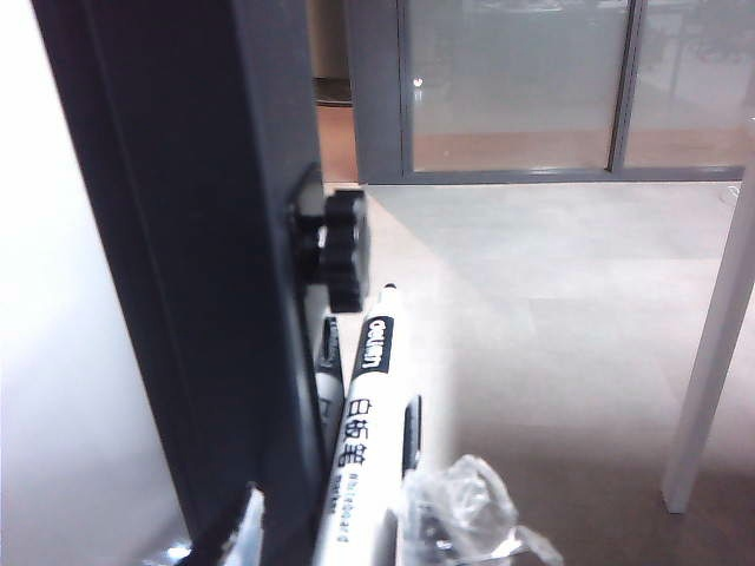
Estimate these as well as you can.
Prompt: How far is the black knob at pixel (345, 254) from my fingertips (cm)? No need to be exact.
Response: 4 centimetres

